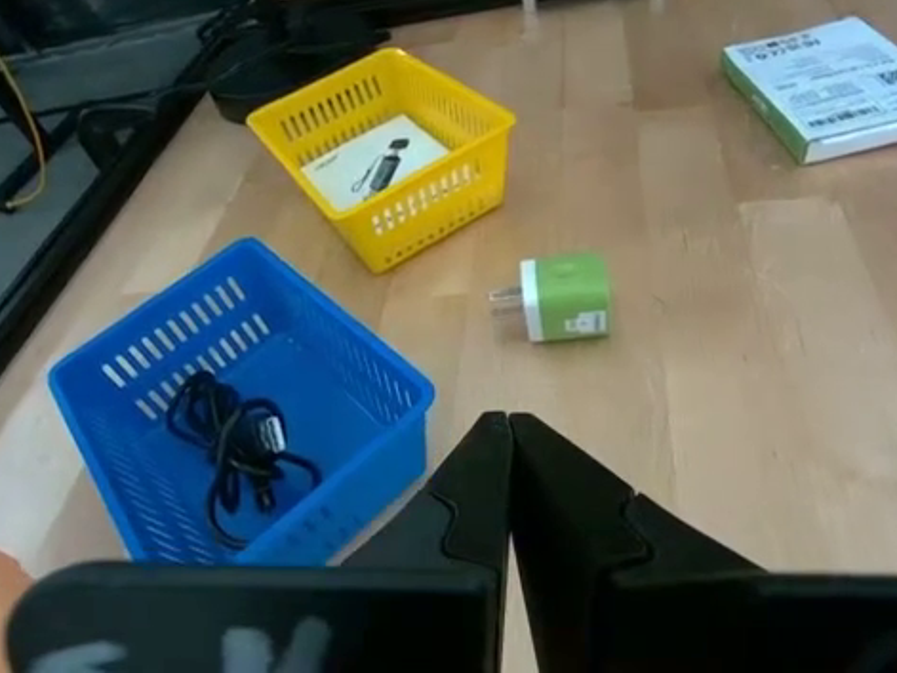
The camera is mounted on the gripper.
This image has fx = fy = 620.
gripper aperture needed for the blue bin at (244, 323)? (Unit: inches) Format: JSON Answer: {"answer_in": 4.4}
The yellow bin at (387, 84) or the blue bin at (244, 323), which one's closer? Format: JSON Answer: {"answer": "blue bin"}
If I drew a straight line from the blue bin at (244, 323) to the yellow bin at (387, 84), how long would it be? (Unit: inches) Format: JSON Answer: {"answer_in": 8.2}
